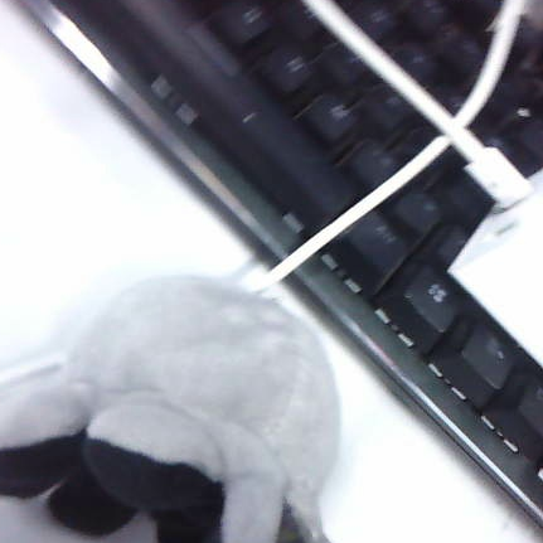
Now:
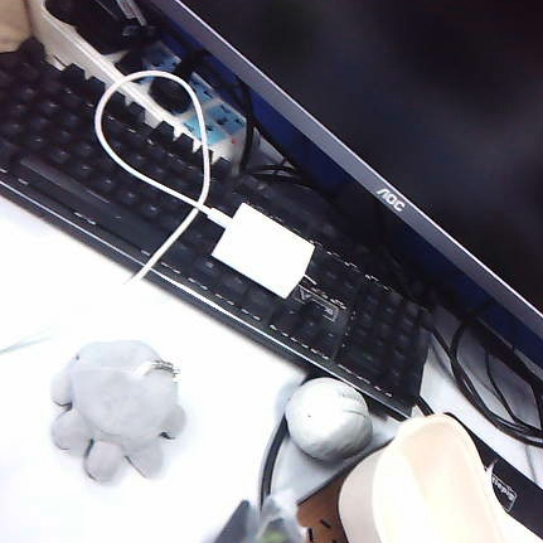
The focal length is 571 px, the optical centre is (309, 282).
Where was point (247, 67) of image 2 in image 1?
out of view
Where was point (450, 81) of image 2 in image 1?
out of view
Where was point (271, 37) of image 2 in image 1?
out of view
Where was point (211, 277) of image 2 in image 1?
[435, 330]
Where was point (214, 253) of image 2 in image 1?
[461, 272]
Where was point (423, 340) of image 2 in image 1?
out of view
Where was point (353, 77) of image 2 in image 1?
out of view
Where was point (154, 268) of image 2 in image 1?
[304, 271]
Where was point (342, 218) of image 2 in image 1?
out of view
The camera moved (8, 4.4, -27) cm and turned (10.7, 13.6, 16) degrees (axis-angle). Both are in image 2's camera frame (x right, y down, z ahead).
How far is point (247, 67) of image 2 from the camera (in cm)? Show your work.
In image 1: out of view, so can't triangulate
Depth ≈ 43.6 cm
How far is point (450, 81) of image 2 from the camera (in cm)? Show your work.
In image 1: out of view, so can't triangulate
Depth ≈ 37.6 cm
